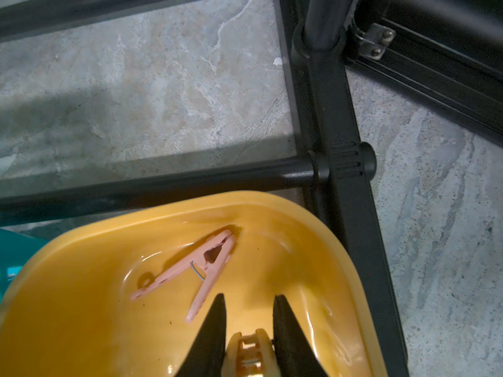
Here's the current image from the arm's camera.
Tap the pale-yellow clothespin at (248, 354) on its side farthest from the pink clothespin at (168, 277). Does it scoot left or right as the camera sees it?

Left

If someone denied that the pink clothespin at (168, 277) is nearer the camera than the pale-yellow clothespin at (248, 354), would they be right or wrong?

Right

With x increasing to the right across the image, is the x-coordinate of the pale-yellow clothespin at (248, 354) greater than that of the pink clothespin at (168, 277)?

Yes

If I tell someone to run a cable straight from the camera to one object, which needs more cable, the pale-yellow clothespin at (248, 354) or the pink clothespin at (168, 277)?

The pink clothespin

